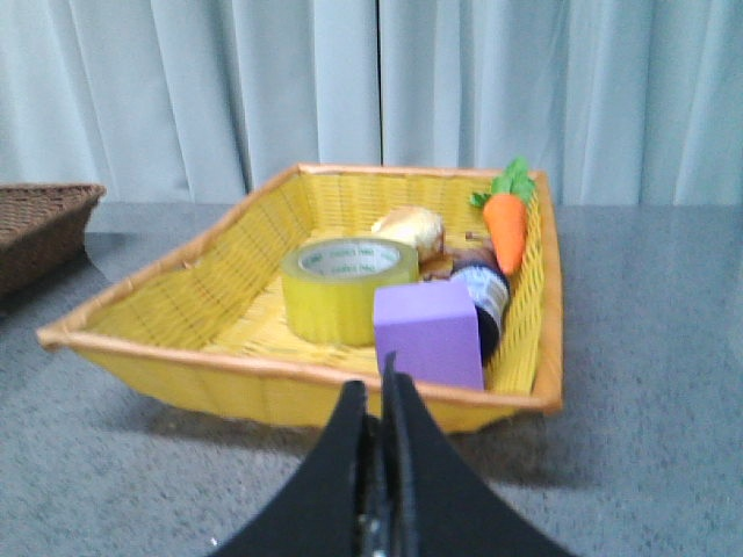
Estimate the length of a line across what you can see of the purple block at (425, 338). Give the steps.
Physical size ≈ 5.7 cm
Opposite edges: (376, 343), (477, 333)
Size in pixels = √((477 - 376)² + (343 - 333)²) = 101 px
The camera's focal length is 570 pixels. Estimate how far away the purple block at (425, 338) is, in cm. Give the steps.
Distance = focal length · physical size / size in pixels = 570 · 5.7 / 101 = 32.2 cm
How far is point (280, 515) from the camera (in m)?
0.070
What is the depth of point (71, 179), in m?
0.858
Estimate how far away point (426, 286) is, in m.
0.369
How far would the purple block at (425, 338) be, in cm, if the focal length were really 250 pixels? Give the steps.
Distance = focal length · physical size / size in pixels = 250 · 5.7 / 101 = 14.1 cm
